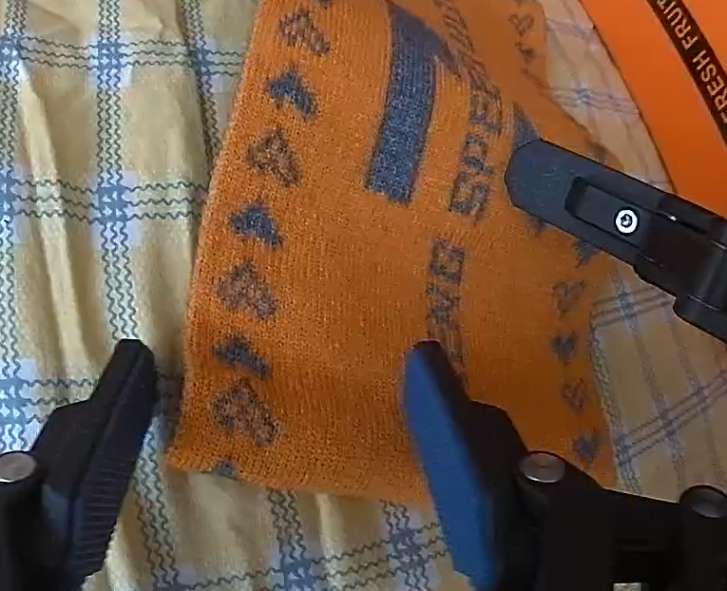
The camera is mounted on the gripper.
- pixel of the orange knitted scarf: <361, 249>
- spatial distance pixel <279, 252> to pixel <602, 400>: 120 millimetres
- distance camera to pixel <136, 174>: 136 millimetres
